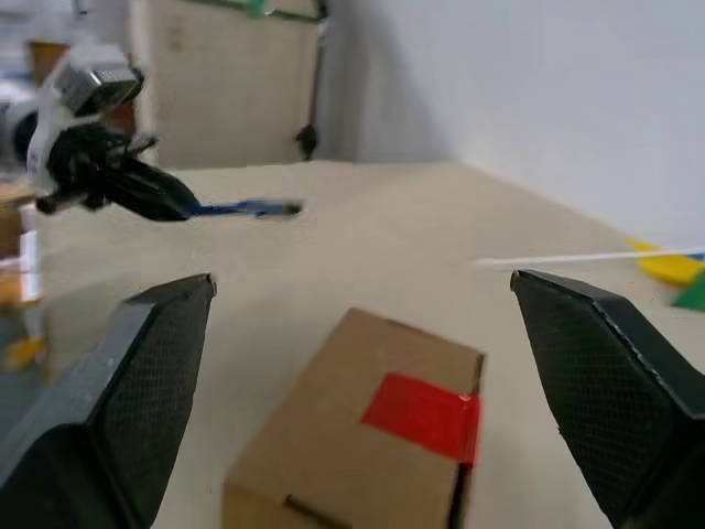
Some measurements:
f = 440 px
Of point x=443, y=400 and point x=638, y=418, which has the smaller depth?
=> point x=638, y=418
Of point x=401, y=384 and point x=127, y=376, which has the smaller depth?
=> point x=127, y=376
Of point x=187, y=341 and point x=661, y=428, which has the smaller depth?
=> point x=661, y=428
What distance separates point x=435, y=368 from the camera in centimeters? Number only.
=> 24.7
